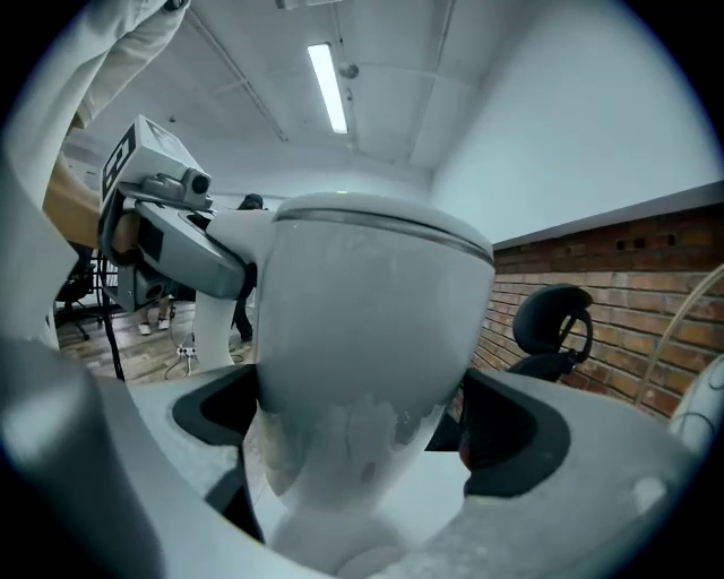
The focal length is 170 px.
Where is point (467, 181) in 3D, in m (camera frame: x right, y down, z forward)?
(0.964, -0.925, 1.238)

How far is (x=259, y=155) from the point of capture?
2.555 meters

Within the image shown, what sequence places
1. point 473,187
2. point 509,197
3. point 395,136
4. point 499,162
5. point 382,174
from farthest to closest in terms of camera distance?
point 382,174
point 395,136
point 473,187
point 499,162
point 509,197

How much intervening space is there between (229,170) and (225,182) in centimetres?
28.7

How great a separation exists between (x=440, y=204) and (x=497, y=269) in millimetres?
1414

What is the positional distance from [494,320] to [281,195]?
3318 millimetres

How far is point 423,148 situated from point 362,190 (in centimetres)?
116.4

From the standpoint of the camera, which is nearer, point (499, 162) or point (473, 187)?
point (499, 162)

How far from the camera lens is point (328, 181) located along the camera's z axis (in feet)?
8.658

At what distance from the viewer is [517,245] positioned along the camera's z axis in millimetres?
754

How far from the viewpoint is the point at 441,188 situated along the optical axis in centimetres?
199.8

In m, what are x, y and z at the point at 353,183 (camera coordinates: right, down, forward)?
(-0.088, -1.712, 2.639)

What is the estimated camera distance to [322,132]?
7.446ft

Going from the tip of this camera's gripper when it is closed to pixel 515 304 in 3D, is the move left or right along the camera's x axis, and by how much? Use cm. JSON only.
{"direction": "right", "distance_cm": 82.2}

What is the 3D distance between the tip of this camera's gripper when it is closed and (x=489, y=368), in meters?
1.076

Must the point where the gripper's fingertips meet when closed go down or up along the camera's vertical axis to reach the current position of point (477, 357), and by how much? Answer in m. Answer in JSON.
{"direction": "down", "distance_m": 0.398}

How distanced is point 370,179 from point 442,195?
1296 mm

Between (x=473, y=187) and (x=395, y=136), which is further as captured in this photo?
(x=395, y=136)

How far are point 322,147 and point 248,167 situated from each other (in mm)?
1487

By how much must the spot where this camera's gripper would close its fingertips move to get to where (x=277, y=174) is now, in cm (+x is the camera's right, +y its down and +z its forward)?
(-144.4, -204.7, 250.1)

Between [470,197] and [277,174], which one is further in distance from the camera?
[277,174]

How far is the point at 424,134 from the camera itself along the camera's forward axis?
1795 mm

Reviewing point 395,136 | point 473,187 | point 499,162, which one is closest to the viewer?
point 499,162

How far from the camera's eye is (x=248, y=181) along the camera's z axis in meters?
2.605

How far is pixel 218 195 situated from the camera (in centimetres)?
256.9

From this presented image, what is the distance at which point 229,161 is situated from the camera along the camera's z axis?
8.555 feet

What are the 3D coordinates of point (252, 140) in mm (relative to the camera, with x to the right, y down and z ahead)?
(-2153, -2954, 2543)
